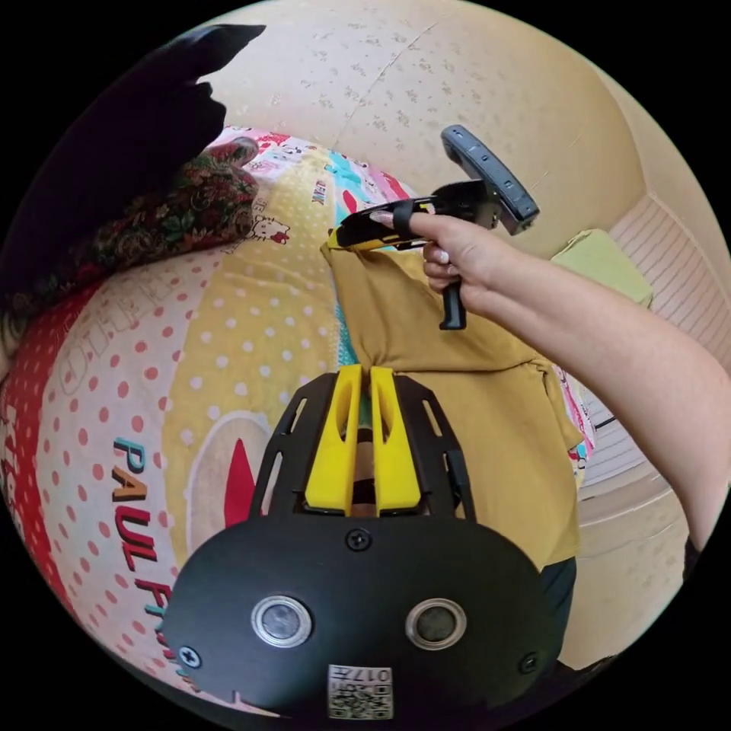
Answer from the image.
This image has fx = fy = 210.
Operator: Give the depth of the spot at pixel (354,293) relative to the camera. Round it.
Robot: 9 in.
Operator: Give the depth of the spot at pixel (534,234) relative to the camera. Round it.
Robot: 59 in.
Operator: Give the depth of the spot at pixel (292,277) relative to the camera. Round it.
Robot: 8 in.
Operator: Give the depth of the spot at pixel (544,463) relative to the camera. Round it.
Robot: 11 in.
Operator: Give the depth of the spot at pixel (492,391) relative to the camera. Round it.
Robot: 12 in.
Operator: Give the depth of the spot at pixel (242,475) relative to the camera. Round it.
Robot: 4 in.
